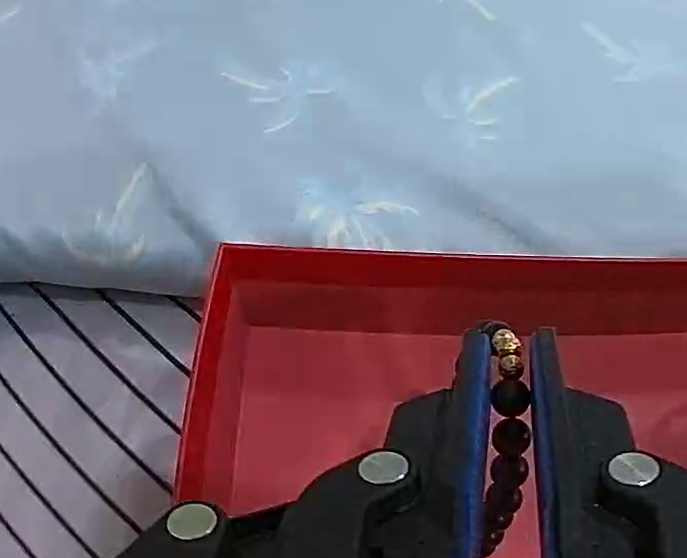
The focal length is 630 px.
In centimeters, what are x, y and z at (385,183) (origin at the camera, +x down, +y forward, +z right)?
(-3.4, 21.9, 1.5)

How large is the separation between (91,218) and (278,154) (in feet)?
0.24

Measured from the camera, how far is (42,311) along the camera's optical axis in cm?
23.6

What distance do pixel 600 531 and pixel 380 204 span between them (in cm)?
15.7

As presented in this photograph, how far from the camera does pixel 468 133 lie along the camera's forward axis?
0.23 metres

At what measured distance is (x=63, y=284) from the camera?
22.6cm

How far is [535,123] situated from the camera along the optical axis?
0.23 metres

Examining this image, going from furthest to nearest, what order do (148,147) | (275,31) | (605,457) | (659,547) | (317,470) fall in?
(275,31), (148,147), (317,470), (605,457), (659,547)

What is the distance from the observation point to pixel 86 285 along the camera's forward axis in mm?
224

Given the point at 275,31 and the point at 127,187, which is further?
the point at 275,31

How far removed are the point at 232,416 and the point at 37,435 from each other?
0.08m

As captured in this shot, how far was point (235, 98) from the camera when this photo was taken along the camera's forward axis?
240 millimetres

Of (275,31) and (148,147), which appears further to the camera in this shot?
(275,31)

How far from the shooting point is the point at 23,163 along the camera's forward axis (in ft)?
0.74

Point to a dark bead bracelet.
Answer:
(511,409)

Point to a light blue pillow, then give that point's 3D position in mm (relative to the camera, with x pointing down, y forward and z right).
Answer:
(488,32), at (-113, 266, 64)

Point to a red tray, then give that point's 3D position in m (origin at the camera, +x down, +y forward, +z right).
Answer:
[346, 297], at (0.006, 0.207, 0.001)

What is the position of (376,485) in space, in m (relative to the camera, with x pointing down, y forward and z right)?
(0.026, 0.078, 0.003)

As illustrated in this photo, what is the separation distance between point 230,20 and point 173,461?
0.619ft

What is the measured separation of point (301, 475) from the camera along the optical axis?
0.653 feet
